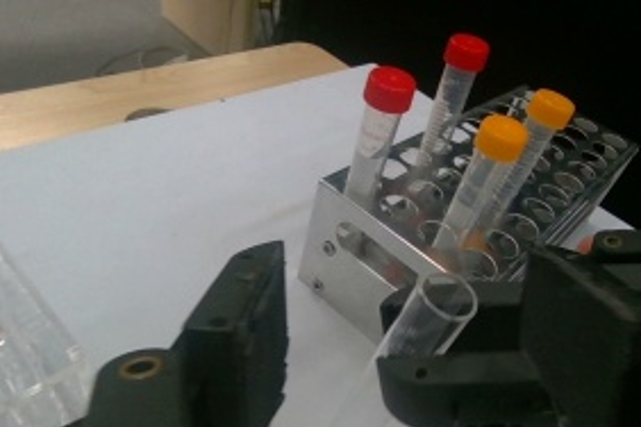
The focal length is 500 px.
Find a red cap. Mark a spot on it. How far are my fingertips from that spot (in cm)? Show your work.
Where the fingertips would meet: at (398, 281), depth ≈ 11.2 cm
Red cap: at (389, 87), depth ≈ 20.3 cm
Forward = object depth − fingertip depth = 20.3 − 11.2 = 9.1 cm
Right of the fingertips ≈ 0.5 cm
Down from the fingertips ≈ -7.8 cm
Straight-line distance = √(forward² + right² + down²) = √(9.1² + 0.5² + (-7.8)²) = 12.0 cm
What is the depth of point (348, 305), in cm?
27.8
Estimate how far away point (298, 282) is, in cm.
29.6
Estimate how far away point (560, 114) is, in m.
0.238
